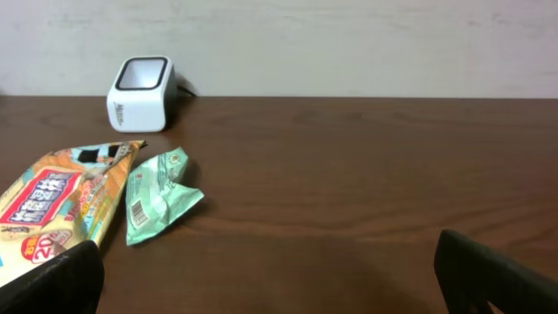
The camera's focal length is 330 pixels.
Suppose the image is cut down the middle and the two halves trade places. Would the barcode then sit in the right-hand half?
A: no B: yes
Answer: B
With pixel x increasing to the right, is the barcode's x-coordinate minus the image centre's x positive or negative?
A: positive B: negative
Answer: B
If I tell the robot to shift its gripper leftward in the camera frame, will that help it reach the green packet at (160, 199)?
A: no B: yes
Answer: B
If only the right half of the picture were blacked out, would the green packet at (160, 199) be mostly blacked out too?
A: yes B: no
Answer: B
